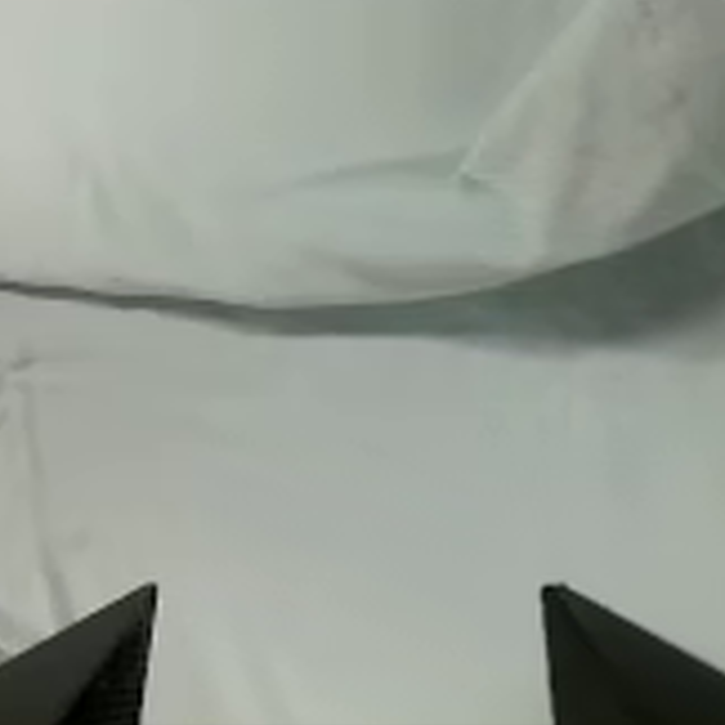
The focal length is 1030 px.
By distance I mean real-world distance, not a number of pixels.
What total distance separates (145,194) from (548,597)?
21.2 cm

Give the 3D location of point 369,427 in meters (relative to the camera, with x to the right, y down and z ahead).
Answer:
(0.002, 0.019, 0.294)

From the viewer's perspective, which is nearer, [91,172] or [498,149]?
[498,149]

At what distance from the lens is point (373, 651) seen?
30.7 centimetres

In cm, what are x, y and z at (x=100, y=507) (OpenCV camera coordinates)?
(-10.5, 5.9, 40.8)

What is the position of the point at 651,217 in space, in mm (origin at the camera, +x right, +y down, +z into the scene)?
(61, -31, 219)

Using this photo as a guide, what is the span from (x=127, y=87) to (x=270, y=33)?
7.1 centimetres

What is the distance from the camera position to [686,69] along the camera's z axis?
8.06 inches

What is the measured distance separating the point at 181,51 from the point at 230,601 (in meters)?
0.184

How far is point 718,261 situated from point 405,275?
0.085 meters

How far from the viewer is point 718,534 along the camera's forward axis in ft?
0.729

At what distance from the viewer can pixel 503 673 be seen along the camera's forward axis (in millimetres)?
273

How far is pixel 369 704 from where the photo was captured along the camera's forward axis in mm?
314

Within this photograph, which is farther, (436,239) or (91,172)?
(91,172)

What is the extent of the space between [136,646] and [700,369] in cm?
12.8

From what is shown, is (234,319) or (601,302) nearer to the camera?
(601,302)

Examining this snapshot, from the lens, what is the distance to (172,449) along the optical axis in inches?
14.38

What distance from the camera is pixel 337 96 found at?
0.280m

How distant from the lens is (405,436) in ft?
0.932

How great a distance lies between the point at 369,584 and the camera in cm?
30.4

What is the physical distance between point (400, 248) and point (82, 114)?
0.155m
